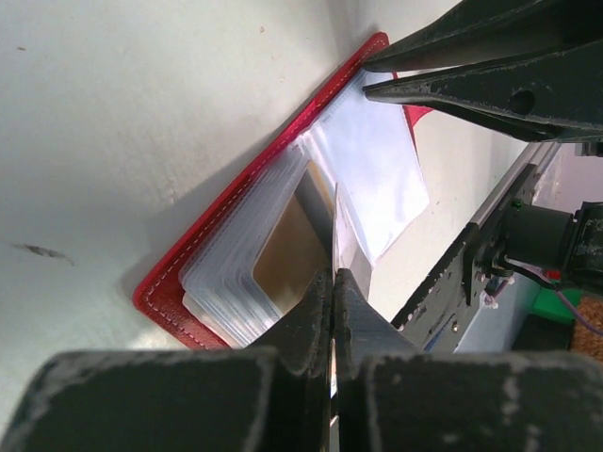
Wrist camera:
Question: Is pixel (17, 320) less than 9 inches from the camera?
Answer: yes

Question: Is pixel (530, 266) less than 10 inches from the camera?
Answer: no

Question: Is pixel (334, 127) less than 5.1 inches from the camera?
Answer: no

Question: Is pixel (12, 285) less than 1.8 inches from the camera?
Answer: no

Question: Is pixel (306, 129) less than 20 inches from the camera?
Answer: yes

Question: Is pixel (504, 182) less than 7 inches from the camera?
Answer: no

